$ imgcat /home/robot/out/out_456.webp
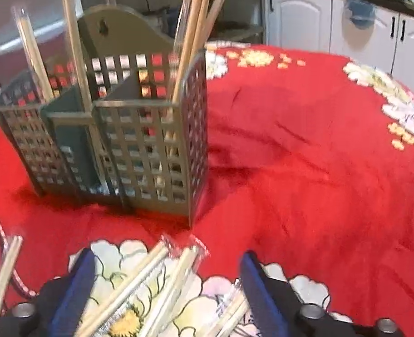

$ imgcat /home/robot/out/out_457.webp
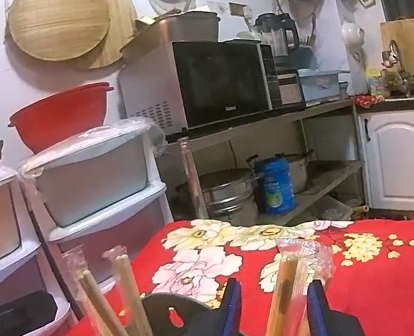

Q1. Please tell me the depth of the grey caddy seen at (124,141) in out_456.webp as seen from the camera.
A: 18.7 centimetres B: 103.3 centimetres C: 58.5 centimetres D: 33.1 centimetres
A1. A

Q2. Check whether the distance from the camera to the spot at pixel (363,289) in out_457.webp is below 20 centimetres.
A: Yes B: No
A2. B

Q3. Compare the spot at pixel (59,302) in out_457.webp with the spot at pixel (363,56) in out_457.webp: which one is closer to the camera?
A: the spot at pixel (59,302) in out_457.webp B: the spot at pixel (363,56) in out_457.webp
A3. A

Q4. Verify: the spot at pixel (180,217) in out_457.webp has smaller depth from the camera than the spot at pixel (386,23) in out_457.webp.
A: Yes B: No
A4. A

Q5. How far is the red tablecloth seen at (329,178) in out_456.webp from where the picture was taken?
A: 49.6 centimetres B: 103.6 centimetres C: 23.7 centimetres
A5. C

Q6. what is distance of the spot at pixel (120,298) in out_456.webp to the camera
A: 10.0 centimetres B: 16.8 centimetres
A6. B

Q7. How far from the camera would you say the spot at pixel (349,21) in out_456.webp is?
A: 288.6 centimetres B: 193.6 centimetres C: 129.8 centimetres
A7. C

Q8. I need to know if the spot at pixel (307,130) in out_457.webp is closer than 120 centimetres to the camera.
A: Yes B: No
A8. B

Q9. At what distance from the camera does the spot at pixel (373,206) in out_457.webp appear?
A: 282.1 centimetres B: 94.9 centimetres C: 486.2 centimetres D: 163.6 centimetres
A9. D

